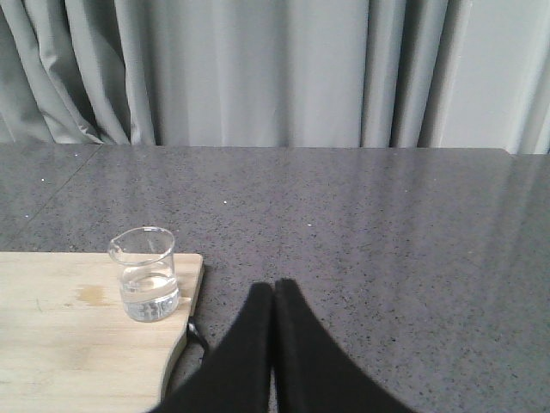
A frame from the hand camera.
Estimate the real-world distance between pixel (289,390) and pixel (225,197). Use inches. Reply in plain English.
The distance separating pixel (289,390) and pixel (225,197) is roughly 19 in.
Range to pixel (197,284)? Use inches. Reply in plain English.
Looking through the camera, pixel (197,284) is about 15 in away.
Of pixel (162,348) and pixel (30,165), which has the smaller depth? Reply in plain English.
The nearer to the camera, of pixel (162,348) and pixel (30,165), is pixel (162,348).
